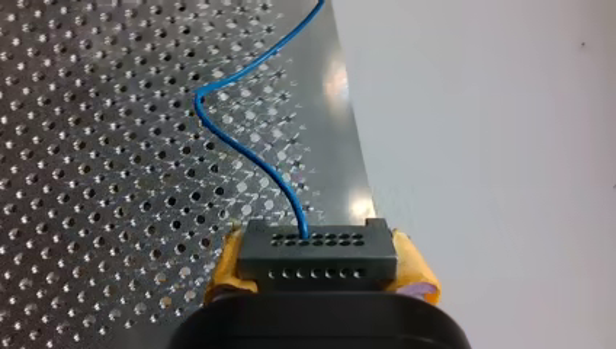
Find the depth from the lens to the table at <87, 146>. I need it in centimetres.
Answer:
35.8 centimetres.
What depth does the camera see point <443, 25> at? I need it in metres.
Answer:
Roughly 0.424 metres from the viewpoint.
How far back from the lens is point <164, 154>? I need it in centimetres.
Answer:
Point <164, 154> sits about 37.0 centimetres away.
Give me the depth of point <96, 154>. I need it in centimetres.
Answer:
Roughly 36.2 centimetres from the viewpoint.
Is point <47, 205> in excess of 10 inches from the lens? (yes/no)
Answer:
Yes.
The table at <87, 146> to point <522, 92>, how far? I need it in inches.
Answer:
Close to 16.0 inches.
